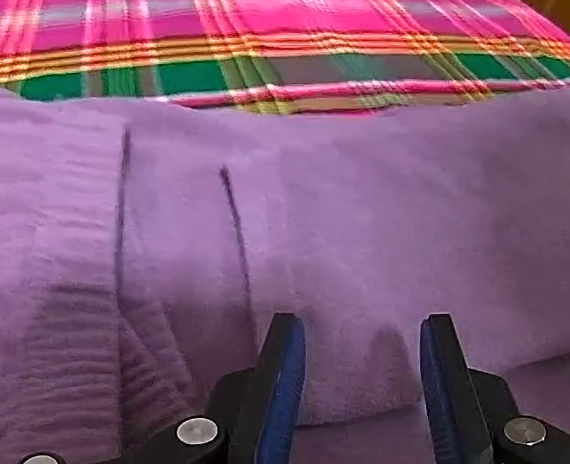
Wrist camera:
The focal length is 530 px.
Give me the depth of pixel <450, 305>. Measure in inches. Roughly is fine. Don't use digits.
Seven inches.

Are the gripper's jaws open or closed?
They are open.

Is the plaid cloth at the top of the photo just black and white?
No, it's multicoloured, including pink and green.

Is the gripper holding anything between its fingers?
No, nothing is gripped.

